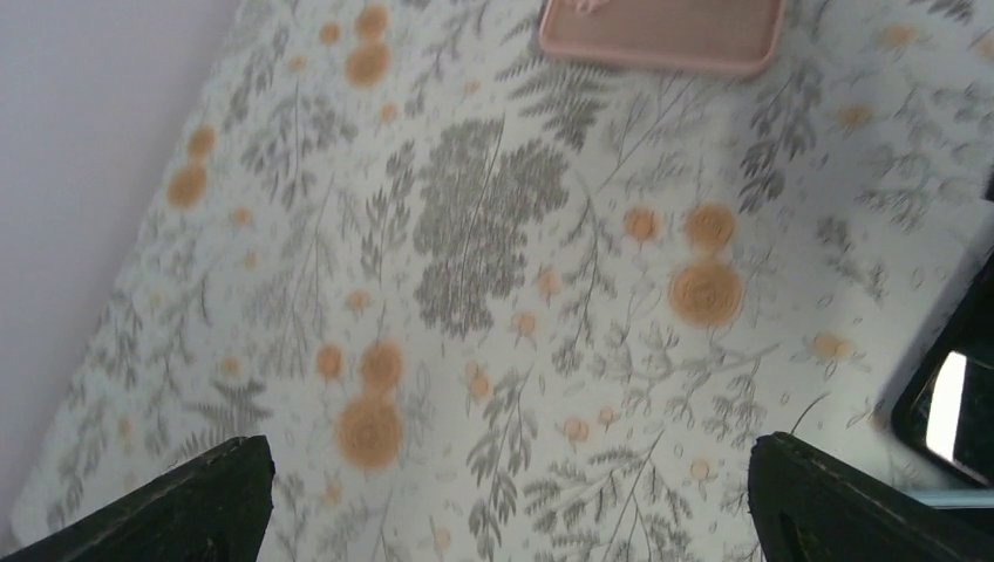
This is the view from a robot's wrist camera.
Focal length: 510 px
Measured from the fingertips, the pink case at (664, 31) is 33 centimeters away.
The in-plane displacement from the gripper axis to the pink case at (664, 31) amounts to 10 centimeters right and 8 centimeters up.
